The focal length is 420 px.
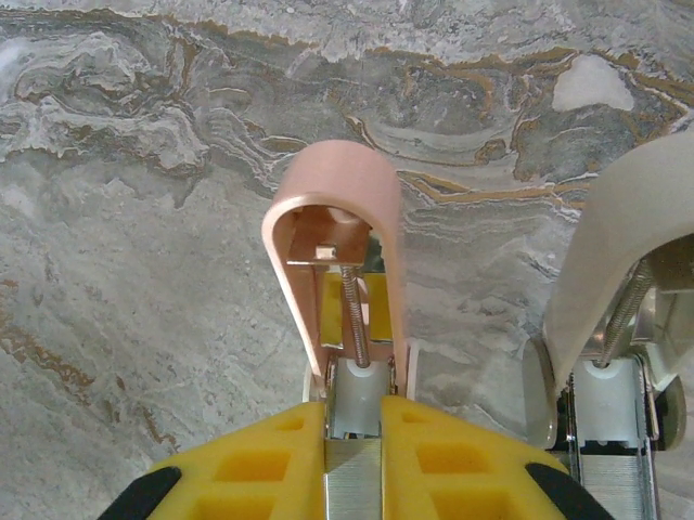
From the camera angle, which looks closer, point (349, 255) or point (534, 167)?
point (349, 255)

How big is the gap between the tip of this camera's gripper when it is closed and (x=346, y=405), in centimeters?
0.8

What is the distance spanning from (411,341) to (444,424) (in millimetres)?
45

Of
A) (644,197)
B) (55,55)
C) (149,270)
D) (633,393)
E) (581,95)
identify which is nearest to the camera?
(644,197)

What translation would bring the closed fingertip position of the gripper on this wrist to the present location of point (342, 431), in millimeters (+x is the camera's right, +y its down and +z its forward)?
(-3, 5, 7)

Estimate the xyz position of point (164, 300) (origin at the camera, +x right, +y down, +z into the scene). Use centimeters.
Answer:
(-6.2, 1.3, 14.1)

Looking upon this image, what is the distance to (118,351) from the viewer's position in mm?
142

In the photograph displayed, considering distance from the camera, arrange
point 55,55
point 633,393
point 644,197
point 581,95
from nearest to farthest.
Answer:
point 644,197, point 633,393, point 581,95, point 55,55

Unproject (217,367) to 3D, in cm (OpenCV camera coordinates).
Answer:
(-4.2, 3.4, 13.5)

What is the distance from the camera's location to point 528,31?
0.128 m

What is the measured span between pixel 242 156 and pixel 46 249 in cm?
8.2

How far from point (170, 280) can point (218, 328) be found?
0.080ft

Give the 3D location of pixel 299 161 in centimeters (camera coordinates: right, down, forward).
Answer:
(-0.8, -1.6, 6.9)

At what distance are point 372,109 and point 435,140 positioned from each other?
2.3 centimetres

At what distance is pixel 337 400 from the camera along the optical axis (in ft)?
0.335

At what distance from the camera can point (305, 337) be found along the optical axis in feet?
0.300

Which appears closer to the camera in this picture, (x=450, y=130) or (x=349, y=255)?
(x=349, y=255)

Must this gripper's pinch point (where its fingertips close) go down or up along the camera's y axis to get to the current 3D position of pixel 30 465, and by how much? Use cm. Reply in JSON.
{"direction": "down", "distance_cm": 3.5}

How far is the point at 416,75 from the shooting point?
0.134 meters

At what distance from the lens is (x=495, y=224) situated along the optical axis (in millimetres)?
123

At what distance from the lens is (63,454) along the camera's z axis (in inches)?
5.57

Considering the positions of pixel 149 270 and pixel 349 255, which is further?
pixel 149 270

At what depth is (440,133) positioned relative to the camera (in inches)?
5.11

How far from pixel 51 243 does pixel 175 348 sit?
0.065 m

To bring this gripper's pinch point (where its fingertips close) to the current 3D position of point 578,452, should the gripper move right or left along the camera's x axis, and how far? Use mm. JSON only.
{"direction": "right", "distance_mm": 51}

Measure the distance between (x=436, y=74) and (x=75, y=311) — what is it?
14.6 cm

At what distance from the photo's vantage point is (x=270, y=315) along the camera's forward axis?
0.133 metres
